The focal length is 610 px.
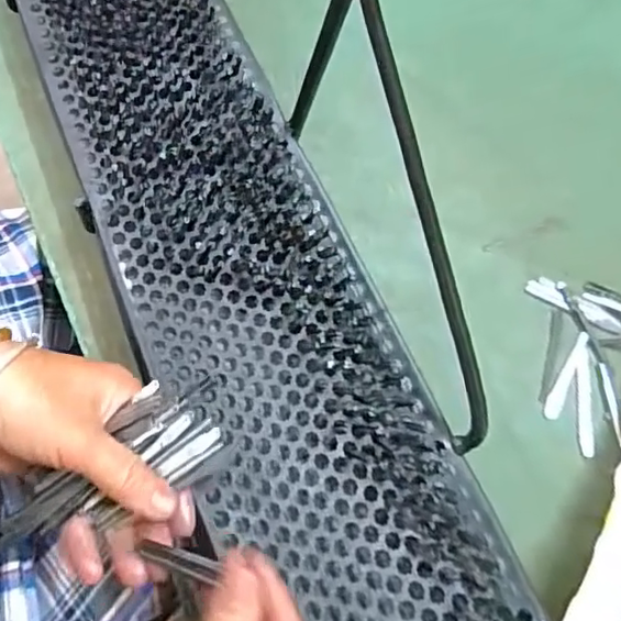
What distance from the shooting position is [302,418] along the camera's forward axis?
36.7cm

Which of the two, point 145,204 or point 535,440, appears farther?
point 535,440

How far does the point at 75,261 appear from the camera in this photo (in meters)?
0.42

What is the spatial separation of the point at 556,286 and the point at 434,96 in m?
0.17

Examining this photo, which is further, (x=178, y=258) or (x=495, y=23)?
(x=495, y=23)

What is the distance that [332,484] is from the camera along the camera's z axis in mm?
362

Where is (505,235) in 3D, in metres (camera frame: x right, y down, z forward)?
(0.140, -0.060, 0.488)

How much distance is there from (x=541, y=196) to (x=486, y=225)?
55 millimetres

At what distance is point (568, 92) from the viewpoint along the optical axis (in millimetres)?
535

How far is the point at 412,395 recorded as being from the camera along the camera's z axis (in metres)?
0.38

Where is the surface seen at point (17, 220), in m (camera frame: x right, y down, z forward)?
(-0.254, -0.076, 0.490)

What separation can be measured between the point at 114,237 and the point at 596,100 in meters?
0.42

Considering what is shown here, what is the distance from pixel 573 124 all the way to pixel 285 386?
340 mm

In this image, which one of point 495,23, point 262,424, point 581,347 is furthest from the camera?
point 495,23

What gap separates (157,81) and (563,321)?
327 mm

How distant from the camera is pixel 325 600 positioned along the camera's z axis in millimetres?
350

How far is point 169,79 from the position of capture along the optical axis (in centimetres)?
38.6

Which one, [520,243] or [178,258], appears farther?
[520,243]

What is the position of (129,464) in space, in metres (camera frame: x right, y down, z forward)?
(-0.087, 0.071, 0.297)

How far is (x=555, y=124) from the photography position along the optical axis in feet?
1.73

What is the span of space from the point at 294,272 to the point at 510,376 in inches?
6.83

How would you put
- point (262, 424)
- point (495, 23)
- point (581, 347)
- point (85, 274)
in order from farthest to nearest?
point (495, 23) > point (581, 347) > point (85, 274) > point (262, 424)

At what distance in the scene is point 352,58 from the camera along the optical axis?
1.531 feet
